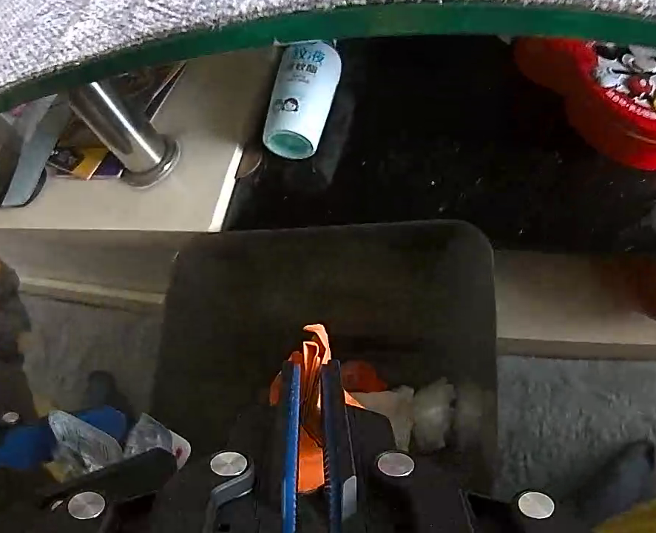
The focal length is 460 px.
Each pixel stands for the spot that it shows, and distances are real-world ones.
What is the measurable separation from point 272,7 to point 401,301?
6.16 inches

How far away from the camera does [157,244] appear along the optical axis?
1.081 ft

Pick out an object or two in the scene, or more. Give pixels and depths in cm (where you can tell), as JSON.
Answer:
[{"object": "orange trash", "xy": [314, 350]}, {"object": "foil wrapper", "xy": [77, 440], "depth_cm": 14.7}, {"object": "open trash bin", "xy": [328, 260], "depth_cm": 25.0}]

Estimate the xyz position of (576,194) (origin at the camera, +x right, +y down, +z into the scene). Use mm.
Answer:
(157, -45, 254)

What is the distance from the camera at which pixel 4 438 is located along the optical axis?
131 mm

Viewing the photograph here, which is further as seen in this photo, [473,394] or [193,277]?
[193,277]

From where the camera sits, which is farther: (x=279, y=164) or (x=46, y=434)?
(x=279, y=164)

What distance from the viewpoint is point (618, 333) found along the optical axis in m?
0.348

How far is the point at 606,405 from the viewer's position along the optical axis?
37.6 cm

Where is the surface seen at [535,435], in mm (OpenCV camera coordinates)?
(203, 162, 388)

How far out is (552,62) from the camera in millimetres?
261

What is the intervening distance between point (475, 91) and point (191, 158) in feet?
0.717

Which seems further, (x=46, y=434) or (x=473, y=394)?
(x=473, y=394)

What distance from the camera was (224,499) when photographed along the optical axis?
67 mm

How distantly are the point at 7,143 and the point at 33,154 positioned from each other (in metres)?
0.075

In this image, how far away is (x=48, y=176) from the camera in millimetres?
369

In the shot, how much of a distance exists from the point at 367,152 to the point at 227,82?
0.150 m

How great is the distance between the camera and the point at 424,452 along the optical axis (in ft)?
0.651
